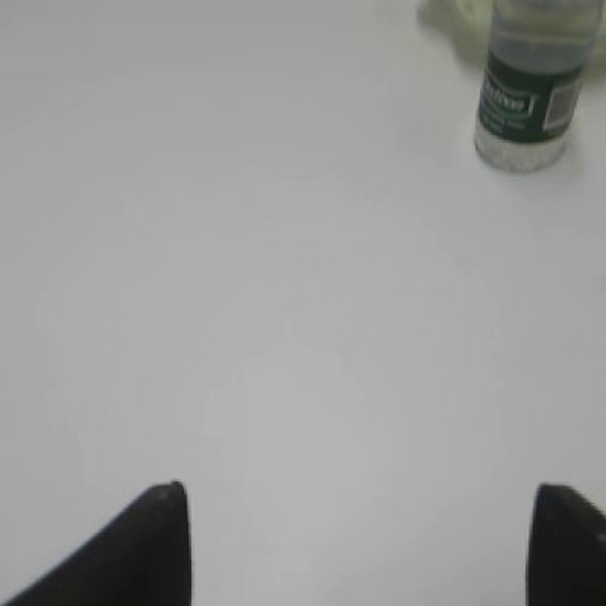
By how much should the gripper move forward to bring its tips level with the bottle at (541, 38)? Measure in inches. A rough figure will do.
About 13in, forward only.
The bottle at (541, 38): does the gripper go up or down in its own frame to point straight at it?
The gripper should go up.
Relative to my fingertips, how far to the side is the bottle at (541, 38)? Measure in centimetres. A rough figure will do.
It's 10cm to the right.
